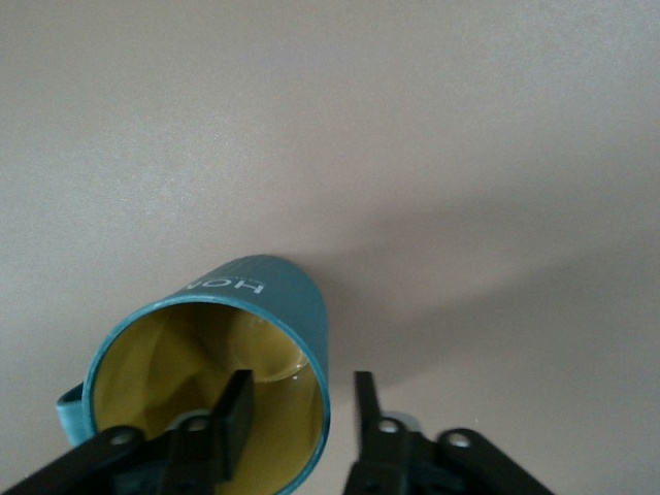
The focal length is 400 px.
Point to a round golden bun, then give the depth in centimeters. not in the image
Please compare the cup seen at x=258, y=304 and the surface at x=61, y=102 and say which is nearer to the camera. cup seen at x=258, y=304
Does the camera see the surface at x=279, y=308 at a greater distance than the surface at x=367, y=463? yep
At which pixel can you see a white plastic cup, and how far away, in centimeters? not found
